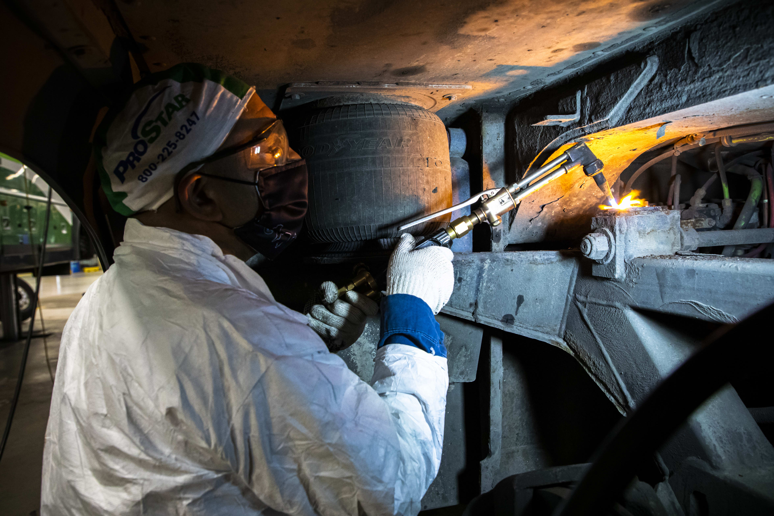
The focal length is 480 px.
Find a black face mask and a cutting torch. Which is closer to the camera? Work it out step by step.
Black face mask: pixel (269, 190), depth ≈ 59.1 cm
Cutting torch: pixel (494, 206), depth ≈ 78.6 cm
Depths: 59.1 < 78.6
Answer: black face mask
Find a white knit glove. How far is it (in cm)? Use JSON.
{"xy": [421, 272], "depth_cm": 72.0}
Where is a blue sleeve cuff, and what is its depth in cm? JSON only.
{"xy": [410, 324], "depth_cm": 65.3}
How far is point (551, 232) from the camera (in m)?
0.961
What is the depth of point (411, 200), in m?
0.825
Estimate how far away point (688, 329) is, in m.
0.725
